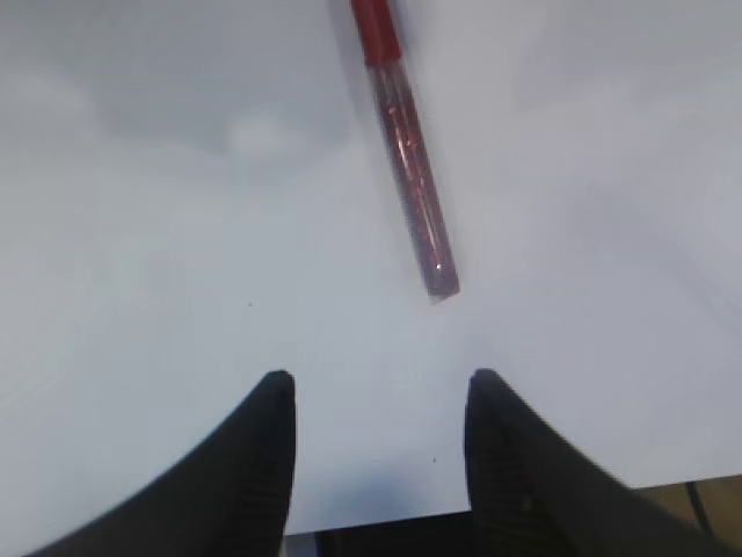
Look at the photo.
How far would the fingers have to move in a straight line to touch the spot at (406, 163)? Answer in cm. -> I'd put it at 12.3 cm.
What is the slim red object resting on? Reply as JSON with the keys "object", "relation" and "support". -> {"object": "slim red object", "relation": "on", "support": "white surface"}
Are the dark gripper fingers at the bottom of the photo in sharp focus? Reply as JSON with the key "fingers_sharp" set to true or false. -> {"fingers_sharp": false}
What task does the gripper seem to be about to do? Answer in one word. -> Grasping
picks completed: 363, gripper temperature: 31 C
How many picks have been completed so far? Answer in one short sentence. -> So far, 363 picks have been completed.
